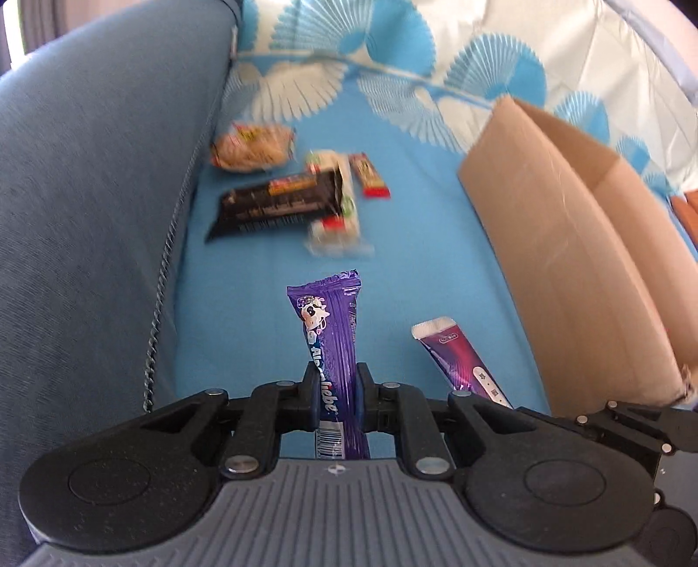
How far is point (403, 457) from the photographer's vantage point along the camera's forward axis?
0.064 metres

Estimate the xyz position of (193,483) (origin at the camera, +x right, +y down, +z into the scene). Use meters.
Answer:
(-0.029, 0.039, 0.052)

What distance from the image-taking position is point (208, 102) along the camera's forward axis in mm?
274

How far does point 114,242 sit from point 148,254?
43mm

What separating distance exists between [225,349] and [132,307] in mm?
83

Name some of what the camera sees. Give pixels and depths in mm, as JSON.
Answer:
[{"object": "purple candy stick", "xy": [333, 349], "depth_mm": 132}, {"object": "black cookie pack", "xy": [275, 203], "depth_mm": 246}, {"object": "blue cloth", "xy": [428, 262], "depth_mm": 286}, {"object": "blue sofa cushion", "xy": [87, 196], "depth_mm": 99}, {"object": "small red-ended bar", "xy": [369, 175], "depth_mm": 319}, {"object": "white wrapped roll", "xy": [350, 224], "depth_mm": 256}]

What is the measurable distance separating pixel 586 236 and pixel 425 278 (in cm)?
14.6

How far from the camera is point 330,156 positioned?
0.968ft

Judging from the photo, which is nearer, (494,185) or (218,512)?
(218,512)

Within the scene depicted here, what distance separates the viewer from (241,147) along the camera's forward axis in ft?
0.894

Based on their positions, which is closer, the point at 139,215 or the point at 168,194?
the point at 139,215

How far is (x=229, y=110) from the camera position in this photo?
1.173ft

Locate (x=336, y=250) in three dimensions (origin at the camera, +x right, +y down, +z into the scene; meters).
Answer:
(-0.002, -0.033, 0.263)

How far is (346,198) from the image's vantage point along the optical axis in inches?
10.51

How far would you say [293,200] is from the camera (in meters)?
0.243

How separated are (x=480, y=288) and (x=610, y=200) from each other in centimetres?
35.2

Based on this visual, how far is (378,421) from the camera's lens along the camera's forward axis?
0.307 feet

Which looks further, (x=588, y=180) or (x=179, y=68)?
(x=588, y=180)
